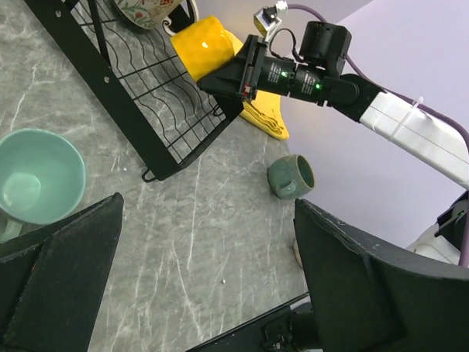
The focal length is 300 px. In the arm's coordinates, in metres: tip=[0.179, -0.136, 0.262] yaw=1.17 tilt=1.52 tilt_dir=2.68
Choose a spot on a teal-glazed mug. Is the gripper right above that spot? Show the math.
Teal-glazed mug: pixel (36, 169)
Going straight down, the gripper lands at: (11, 283)
Error right in the picture ≈ -0.023 m (measured in the arm's xy plane; from this camera angle, the point appears right of the landing spot)
Error up in the picture ≈ 0.111 m
Picture right, in the arm's axes = (cos(yaw), sin(yaw)) = (cos(1.17), sin(1.17)) = (0.390, 0.921)
Picture up, in the arm's axes = (-sin(yaw), cos(yaw)) = (-0.921, 0.390)
Move = error right × picture right + error up × picture up = -0.023 × (0.390, 0.921) + 0.111 × (-0.921, 0.390) = (-0.111, 0.022) m
Target = tip + move = (0.179, -0.136) + (-0.111, 0.022) = (0.068, -0.114) m
Length of the move = √((-0.111)² + 0.022²) = 0.113 m
Lined up (within 0.02 m)? 0.113 ≥ 0.02, so no
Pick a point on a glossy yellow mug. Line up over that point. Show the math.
Glossy yellow mug: pixel (202, 46)
Going straight down, the gripper lands at: (11, 283)
Error right in the picture ≈ 0.101 m
Error up in the picture ≈ 0.366 m
Picture right, in the arm's axes = (cos(yaw), sin(yaw)) = (cos(1.17), sin(1.17)) = (0.390, 0.921)
Picture up, in the arm's axes = (-sin(yaw), cos(yaw)) = (-0.921, 0.390)
Move = error right × picture right + error up × picture up = 0.101 × (0.390, 0.921) + 0.366 × (-0.921, 0.390) = (-0.298, 0.236) m
Target = tip + move = (0.179, -0.136) + (-0.298, 0.236) = (-0.119, 0.100) m
Length of the move = √((-0.298)² + 0.236²) = 0.380 m
Already lined up (within 0.02 m)? 0.380 ≥ 0.02, so no
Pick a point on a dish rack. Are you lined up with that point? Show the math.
Dish rack: pixel (132, 68)
Going straight down, the gripper lands at: (11, 283)
Error right in the picture ≈ 0.052 m
Error up in the picture ≈ 0.363 m
Picture right, in the arm's axes = (cos(yaw), sin(yaw)) = (cos(1.17), sin(1.17)) = (0.390, 0.921)
Picture up, in the arm's axes = (-sin(yaw), cos(yaw)) = (-0.921, 0.390)
Move = error right × picture right + error up × picture up = 0.052 × (0.390, 0.921) + 0.363 × (-0.921, 0.390) = (-0.314, 0.189) m
Target = tip + move = (0.179, -0.136) + (-0.314, 0.189) = (-0.135, 0.053) m
Length of the move = √((-0.314)² + 0.189²) = 0.366 m
Lined up (within 0.02 m)? 0.366 ≥ 0.02, so no
